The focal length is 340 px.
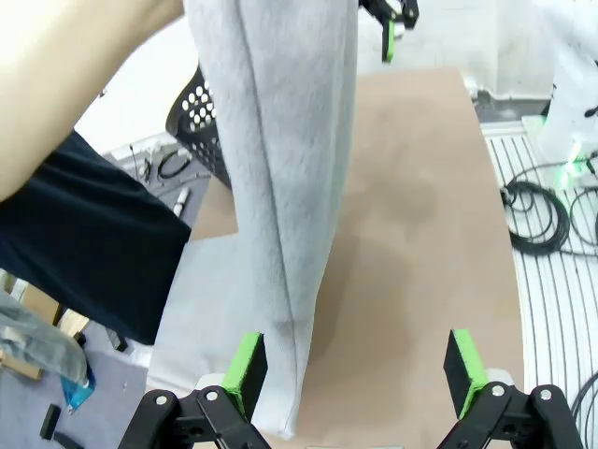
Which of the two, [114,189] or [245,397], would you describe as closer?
[245,397]

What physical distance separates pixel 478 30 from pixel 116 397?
2726 mm

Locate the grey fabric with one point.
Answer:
[280, 169]

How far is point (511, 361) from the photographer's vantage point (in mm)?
358

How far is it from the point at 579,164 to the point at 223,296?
2.604 feet

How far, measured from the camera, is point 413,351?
417mm

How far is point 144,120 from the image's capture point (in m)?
1.107

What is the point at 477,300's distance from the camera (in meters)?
0.420

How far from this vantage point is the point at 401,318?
448 millimetres

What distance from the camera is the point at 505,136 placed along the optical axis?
704 millimetres

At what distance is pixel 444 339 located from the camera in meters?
0.410

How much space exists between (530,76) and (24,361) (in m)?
3.274

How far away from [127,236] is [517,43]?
6.286 ft

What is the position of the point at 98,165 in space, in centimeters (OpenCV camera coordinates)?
(-36.4, -11.6, 53.7)

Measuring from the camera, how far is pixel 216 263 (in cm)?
60.8

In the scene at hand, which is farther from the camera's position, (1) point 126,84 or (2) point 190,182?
(2) point 190,182

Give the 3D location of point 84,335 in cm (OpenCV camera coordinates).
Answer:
(-139.4, 69.5, 182.7)

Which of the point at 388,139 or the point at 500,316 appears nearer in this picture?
the point at 500,316
